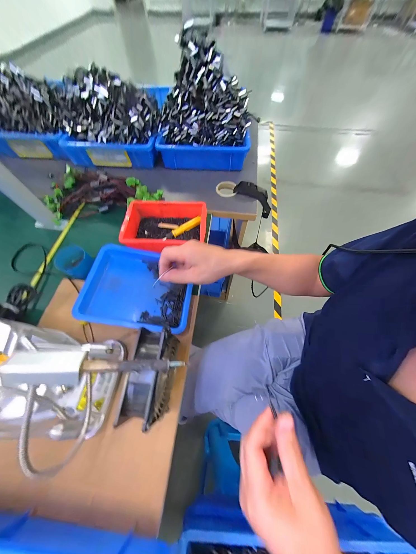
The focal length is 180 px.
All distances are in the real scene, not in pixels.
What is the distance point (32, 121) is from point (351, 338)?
992mm

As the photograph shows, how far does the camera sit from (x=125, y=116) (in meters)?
0.52

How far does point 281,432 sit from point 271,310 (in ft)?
3.25

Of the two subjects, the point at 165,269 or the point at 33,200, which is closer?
the point at 165,269

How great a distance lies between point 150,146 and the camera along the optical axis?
55.9 cm

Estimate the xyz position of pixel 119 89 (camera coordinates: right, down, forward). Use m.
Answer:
(-0.244, -0.519, 0.496)

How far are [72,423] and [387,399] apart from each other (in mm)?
397

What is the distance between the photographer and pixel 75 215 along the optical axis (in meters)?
0.51

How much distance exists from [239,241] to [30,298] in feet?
1.86

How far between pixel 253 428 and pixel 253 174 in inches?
27.22

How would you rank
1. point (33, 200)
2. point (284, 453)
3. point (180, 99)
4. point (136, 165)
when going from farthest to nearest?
point (136, 165) → point (180, 99) → point (33, 200) → point (284, 453)

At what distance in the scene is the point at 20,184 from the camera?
1.358 ft

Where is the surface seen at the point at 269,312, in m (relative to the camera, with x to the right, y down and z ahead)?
(0.394, 0.223, 1.139)

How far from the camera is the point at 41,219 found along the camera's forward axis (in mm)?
470

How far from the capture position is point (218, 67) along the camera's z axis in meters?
0.47

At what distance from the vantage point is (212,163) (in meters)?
0.56

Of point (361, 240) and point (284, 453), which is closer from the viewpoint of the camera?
point (284, 453)

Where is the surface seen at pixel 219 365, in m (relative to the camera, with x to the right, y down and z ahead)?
(0.025, 0.203, 0.410)

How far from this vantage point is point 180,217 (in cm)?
48.9

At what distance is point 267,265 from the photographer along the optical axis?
334 mm

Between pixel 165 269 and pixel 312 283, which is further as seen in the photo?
pixel 312 283

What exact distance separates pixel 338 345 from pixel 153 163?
0.69m

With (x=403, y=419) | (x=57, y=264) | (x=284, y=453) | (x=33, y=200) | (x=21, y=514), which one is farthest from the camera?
(x=33, y=200)
